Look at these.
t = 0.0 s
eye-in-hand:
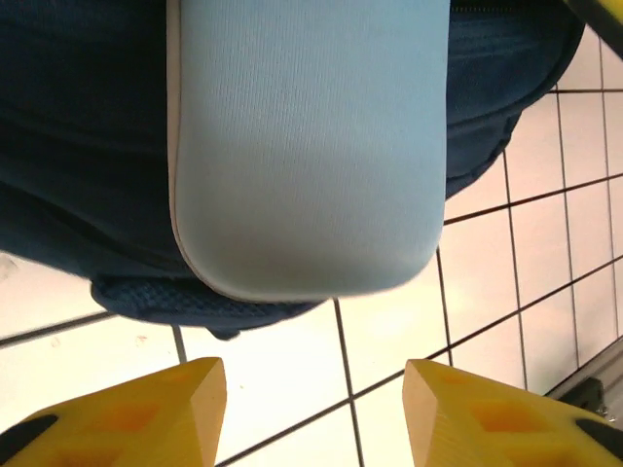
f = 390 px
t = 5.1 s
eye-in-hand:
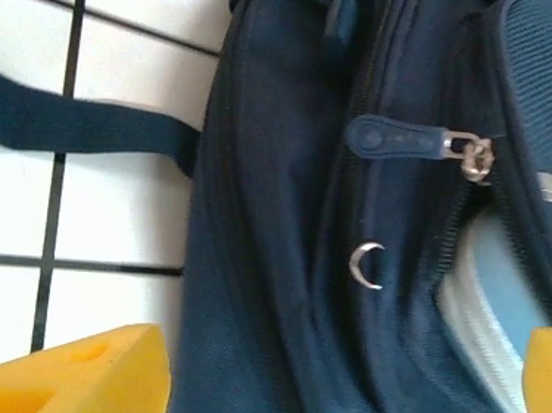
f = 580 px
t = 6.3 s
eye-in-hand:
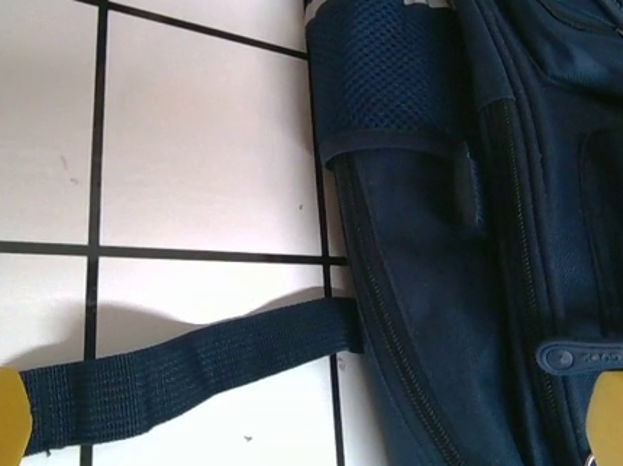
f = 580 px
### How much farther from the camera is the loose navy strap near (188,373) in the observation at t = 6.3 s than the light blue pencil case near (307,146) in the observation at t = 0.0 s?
11.2cm

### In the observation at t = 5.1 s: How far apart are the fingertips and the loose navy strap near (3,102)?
about 16.1cm

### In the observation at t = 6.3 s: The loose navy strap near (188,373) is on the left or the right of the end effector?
left

